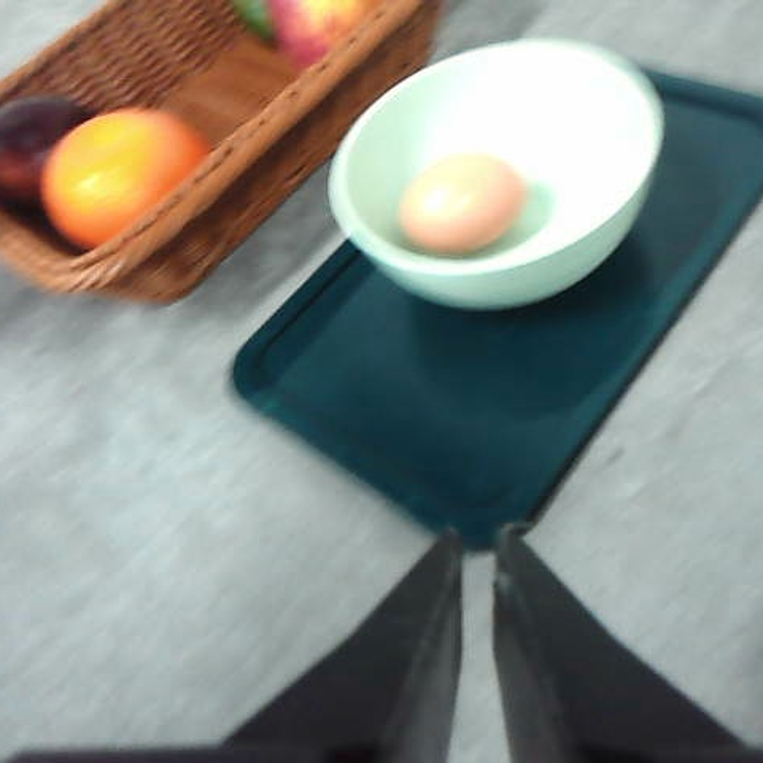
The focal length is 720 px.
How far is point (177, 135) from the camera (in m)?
0.355
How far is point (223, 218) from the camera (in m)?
0.352
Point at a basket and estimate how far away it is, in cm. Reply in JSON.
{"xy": [182, 56], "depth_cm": 46.2}
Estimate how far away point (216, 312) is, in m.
0.361
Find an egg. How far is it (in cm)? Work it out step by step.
Position in the image: (464, 202)
Edges: (418, 247), (503, 162)
Size in the image = sqrt((503 - 418)^2 + (247 - 162)^2) = 120 px
Actual size: about 5.3 cm
Distance from the camera = focal length * actual size / size in the image = 720 * 5.3 / 120 = 31.8 cm
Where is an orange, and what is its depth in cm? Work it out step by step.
Position in the image: (121, 159)
Edges: (49, 219), (175, 117)
Size in the image = sqrt((175 - 49)^2 + (219 - 117)^2) = 162 px
Actual size: about 7.8 cm
Distance from the camera = focal length * actual size / size in the image = 720 * 7.8 / 162 = 34.7 cm
